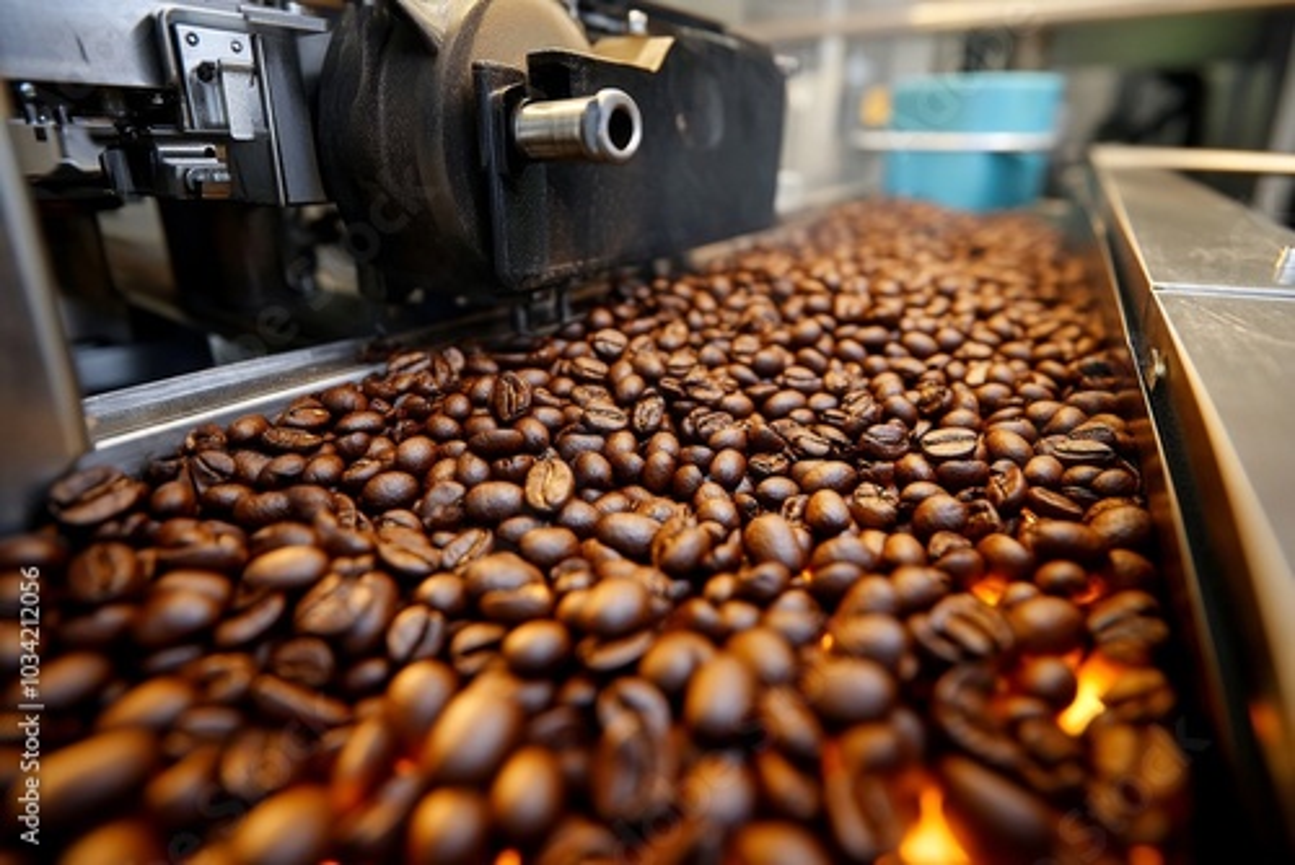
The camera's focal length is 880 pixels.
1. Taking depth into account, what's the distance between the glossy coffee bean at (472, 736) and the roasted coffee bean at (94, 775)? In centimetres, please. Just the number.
3
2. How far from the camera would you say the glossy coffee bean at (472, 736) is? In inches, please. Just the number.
3
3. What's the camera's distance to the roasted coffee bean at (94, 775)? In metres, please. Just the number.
0.07
